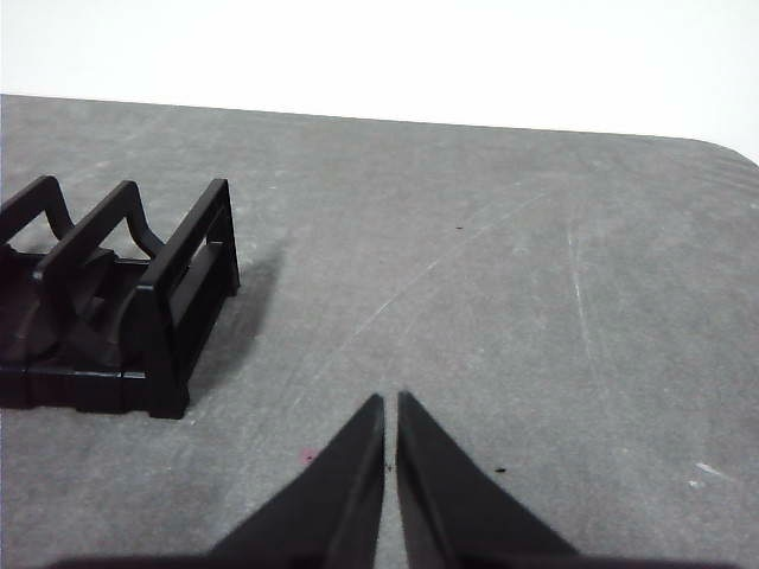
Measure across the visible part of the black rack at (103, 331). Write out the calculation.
Physical size ≈ 12.7 cm
Edges: (116, 412), (120, 184)
Size in pixels = sqrt((120 - 116)^2 + (412 - 184)^2) = 228 px
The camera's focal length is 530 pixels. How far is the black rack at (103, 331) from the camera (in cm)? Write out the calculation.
Distance = focal length * physical size / size in pixels = 530 * 12.7 / 228 = 29.5 cm
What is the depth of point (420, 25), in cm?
63.8
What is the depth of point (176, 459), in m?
0.246
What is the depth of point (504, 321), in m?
0.349
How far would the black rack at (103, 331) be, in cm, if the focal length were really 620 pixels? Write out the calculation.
Distance = focal length * physical size / size in pixels = 620 * 12.7 / 228 = 34.5 cm
